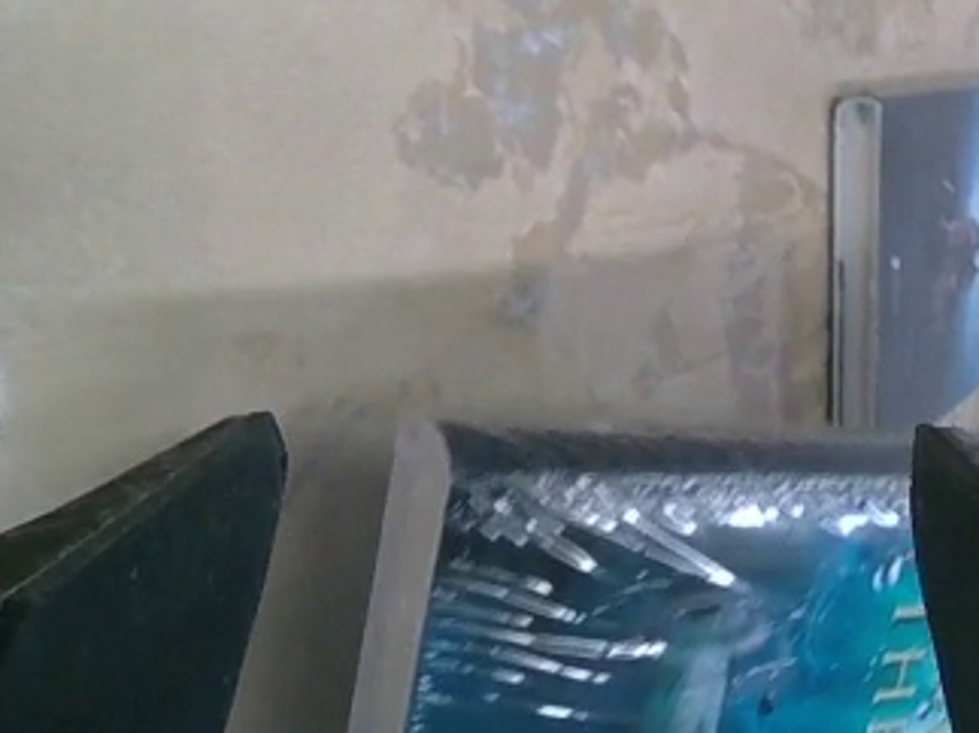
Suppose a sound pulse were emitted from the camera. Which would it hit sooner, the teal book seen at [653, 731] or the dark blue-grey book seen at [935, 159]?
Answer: The teal book
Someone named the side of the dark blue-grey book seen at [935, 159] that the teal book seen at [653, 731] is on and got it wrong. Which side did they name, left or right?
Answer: Right
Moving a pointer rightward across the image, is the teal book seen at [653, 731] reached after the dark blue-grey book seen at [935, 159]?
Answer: No
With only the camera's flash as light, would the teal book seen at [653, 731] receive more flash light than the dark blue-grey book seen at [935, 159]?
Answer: Yes
